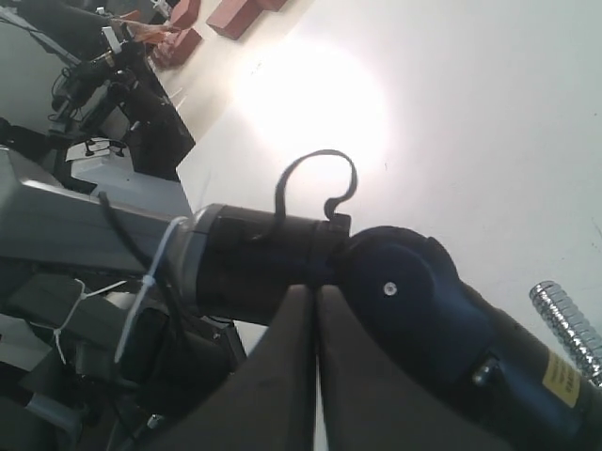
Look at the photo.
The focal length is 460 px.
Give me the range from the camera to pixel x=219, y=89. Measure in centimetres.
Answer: 118.8
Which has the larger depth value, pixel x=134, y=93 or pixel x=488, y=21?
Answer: pixel x=134, y=93
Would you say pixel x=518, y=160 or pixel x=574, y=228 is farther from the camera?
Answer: pixel x=518, y=160
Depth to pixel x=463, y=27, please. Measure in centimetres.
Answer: 62.0
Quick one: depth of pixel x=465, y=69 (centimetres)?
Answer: 57.4
